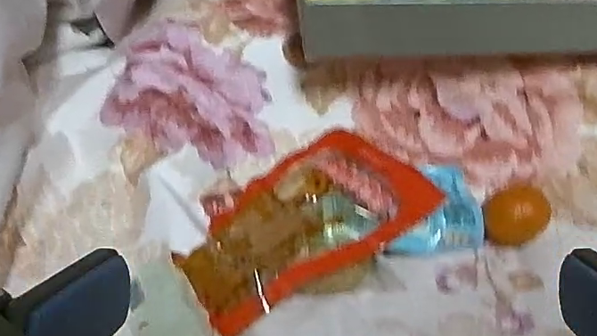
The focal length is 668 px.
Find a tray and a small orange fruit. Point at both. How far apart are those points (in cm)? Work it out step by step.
Tray: pixel (541, 19), depth: about 36.0 cm
Small orange fruit: pixel (518, 215), depth: about 33.5 cm
Gap in the image plane: about 10.6 cm
Depth gap = 36.0 - 33.5 = 2.5 cm
Straight-line distance = sqrt(gap in the image plane^2 + depth gap^2) = sqrt(10.6^2 + 2.5^2) = 10.9 cm
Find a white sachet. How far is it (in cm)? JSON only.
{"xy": [170, 326], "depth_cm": 28.2}
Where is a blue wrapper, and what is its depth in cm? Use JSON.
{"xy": [440, 220], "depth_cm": 33.5}
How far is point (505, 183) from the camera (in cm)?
38.3
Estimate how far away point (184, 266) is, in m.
0.290
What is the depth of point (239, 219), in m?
0.309
